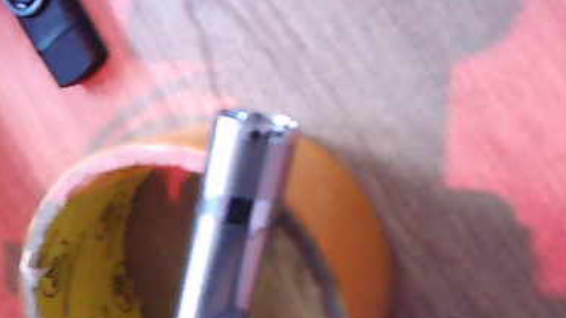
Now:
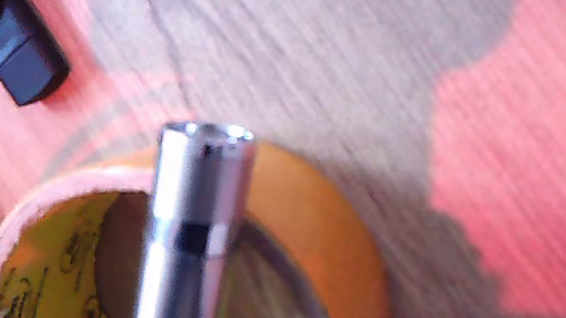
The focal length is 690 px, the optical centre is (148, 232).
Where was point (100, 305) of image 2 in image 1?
[127, 271]
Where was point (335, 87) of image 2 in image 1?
[351, 81]
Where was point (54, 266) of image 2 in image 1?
[90, 232]
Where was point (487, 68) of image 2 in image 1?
[488, 68]
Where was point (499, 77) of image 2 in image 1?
[498, 77]
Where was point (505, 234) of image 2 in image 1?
[498, 219]
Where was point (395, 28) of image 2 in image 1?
[407, 29]
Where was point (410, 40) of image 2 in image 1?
[420, 41]
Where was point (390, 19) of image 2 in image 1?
[403, 21]
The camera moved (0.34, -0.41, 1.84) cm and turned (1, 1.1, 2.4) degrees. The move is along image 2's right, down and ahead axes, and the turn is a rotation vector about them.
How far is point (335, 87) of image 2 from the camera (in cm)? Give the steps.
Match in image 1: (351, 81)
Lens distortion: small
Without the rotation = (351, 81) rotated by (-1, -1.1, -2.4) degrees = (330, 86)
Shift in x = 330 - 335 = -5 px, too small to triangulate
Depth ~ 16.0 cm
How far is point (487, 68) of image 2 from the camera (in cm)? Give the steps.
Match in image 1: (488, 68)
Lens distortion: small
Without the rotation = (488, 68) rotated by (-1, -1.1, -2.4) degrees = (464, 68)
Shift in x = 464 - 487 = -23 px
Pixels from centre = 464 - 148 = 316 px
Depth = (focal length * move right - pixels from centre * move ahead) / shift = (690 * 0.34 - 316 * 1.84) / (-23) = (234.6 - 581.44) / (-23) = -346.84 / (-23) = 15.1 cm
